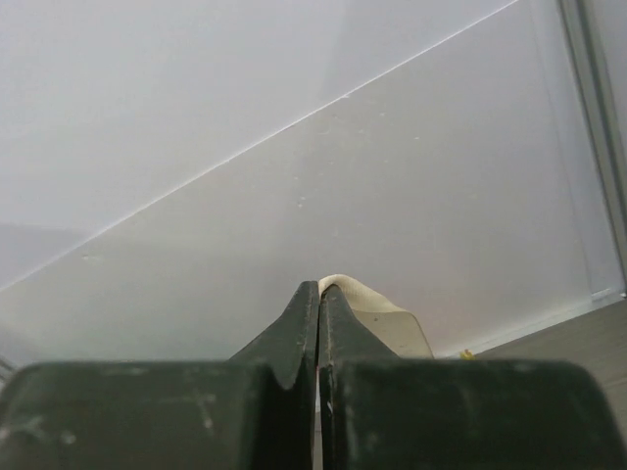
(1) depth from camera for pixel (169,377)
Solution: Close to 3.4cm.
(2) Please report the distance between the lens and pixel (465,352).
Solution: That's 86.7cm.
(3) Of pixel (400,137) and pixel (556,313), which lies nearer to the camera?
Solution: Closer: pixel (400,137)
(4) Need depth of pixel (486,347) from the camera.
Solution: Roughly 84.8cm.
